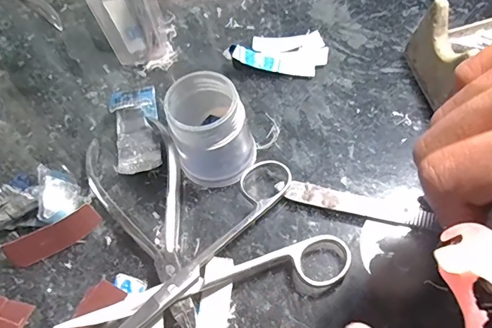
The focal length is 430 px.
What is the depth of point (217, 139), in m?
0.215
